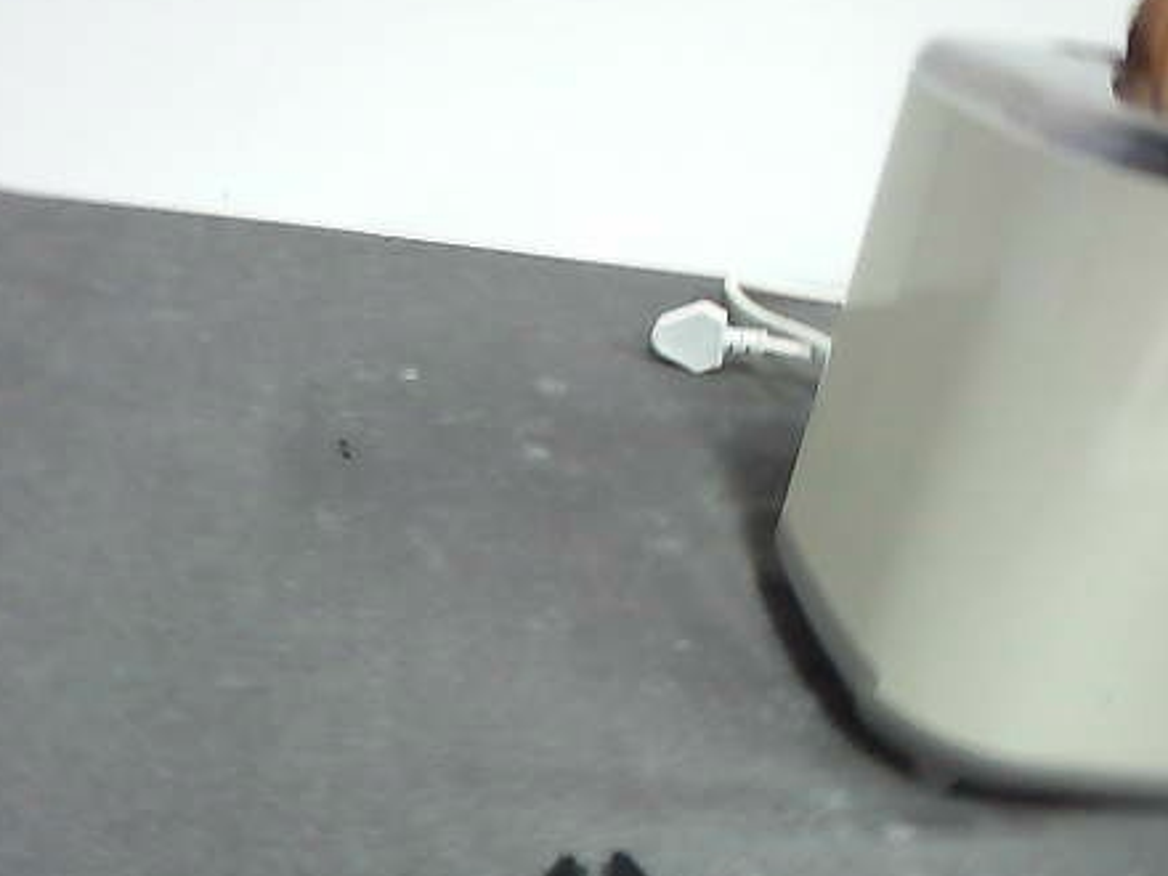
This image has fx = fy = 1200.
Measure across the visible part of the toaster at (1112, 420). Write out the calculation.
Physical span ≈ 18.3 cm
Endpoints: (1093, 795), (1128, 108)
Span in pixels = sqrt((1128 - 1093)^2 + (795 - 108)^2) = 688 px
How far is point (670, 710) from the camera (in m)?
0.36
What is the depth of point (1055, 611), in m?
0.31
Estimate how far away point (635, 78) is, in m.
0.69
